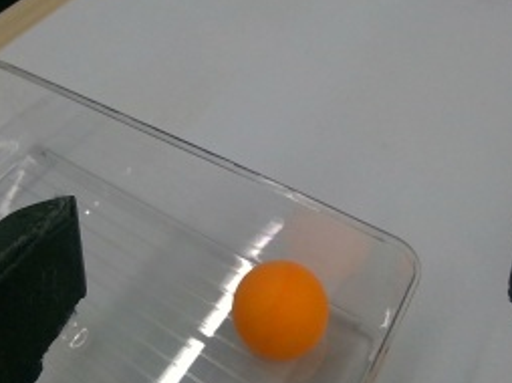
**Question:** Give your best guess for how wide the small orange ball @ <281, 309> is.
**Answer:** 0.039 m

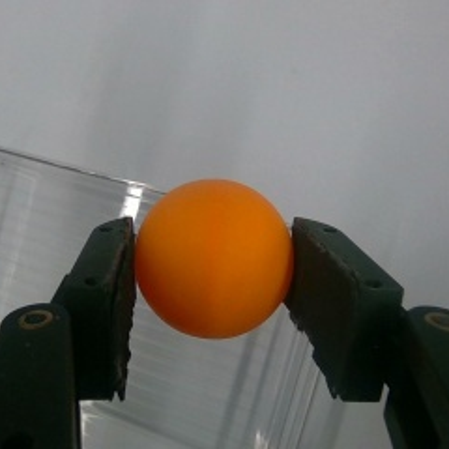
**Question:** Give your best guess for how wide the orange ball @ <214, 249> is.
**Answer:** 0.035 m

